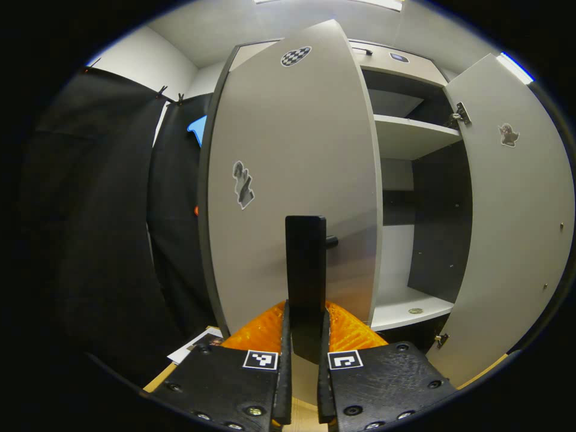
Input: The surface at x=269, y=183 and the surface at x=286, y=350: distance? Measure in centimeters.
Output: Estimated: 15.2cm.
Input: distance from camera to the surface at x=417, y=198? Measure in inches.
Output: Roughly 18.0in from the viewpoint.
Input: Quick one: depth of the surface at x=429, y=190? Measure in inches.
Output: Around 15.4in.
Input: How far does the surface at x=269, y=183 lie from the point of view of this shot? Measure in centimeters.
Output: I'd estimate 17.7cm.
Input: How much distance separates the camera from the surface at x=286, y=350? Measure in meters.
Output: The depth is 0.072m.
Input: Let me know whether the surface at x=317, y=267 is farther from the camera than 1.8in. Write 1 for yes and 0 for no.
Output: 1
